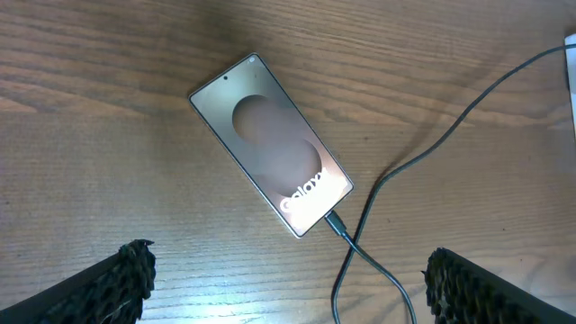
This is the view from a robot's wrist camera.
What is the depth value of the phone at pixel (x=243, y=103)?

Approximately 26.3 cm

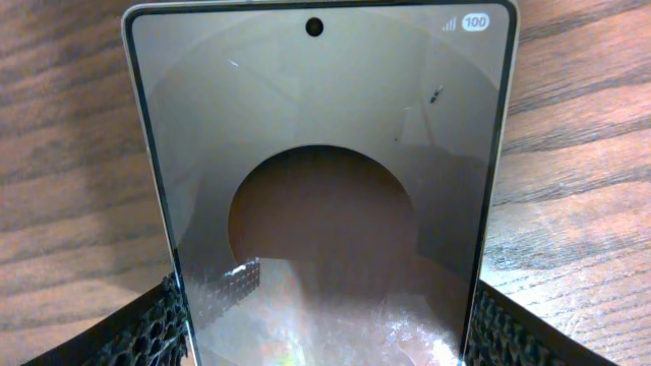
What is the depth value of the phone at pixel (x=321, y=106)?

Approximately 6.7 cm

